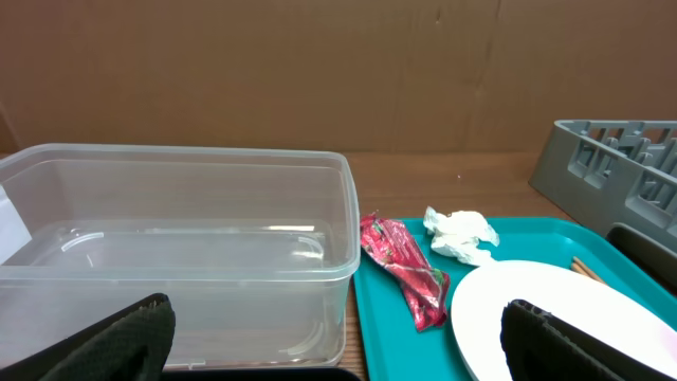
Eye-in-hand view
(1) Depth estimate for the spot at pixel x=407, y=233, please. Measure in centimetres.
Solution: The picture puts the spot at pixel x=407, y=233 at a depth of 36.9 centimetres.
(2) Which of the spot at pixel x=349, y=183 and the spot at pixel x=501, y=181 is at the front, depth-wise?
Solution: Between the spot at pixel x=349, y=183 and the spot at pixel x=501, y=181, the one that comes first in depth is the spot at pixel x=349, y=183.
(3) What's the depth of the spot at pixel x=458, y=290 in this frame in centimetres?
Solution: The picture puts the spot at pixel x=458, y=290 at a depth of 30.5 centimetres.
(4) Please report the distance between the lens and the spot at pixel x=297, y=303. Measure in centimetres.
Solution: The spot at pixel x=297, y=303 appears at a camera distance of 23.2 centimetres.
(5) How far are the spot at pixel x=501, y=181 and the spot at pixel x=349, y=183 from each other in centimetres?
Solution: Straight-line distance, the spot at pixel x=501, y=181 to the spot at pixel x=349, y=183: 36.5 centimetres.
